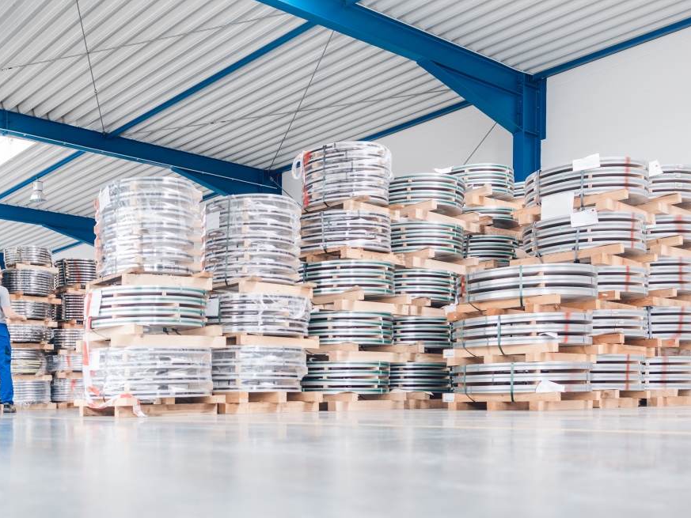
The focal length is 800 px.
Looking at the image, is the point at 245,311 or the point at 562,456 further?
the point at 245,311

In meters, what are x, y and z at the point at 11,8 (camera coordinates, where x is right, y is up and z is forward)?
(-4.81, 3.61, 11.27)

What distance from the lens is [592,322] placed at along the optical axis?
269 inches

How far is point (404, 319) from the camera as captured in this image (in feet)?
26.7

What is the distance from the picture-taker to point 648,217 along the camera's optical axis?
7.50m

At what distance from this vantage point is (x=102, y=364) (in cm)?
610

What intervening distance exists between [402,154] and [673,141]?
5.63 m

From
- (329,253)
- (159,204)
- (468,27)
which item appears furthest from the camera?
(468,27)

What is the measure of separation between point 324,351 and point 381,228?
4.47 ft

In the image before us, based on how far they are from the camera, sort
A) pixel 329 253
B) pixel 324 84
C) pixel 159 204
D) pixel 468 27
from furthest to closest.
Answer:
1. pixel 324 84
2. pixel 468 27
3. pixel 329 253
4. pixel 159 204

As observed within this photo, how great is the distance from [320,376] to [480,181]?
3265mm

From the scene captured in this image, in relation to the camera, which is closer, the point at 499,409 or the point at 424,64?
the point at 499,409

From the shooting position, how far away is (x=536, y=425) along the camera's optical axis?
3.97m

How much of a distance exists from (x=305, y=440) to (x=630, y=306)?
5134mm

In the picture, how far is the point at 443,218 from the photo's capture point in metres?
8.49

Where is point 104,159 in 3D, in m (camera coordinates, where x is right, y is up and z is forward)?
(-5.52, 2.29, 18.15)

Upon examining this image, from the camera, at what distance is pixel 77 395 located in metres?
13.1

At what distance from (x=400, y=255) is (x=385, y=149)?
42.6 inches

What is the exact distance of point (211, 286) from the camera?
22.4 feet

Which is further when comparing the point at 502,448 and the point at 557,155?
the point at 557,155

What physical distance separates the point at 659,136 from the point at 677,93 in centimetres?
62

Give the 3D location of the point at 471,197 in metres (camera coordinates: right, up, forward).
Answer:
(1.39, 0.69, 8.98)

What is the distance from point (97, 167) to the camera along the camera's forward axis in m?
18.6
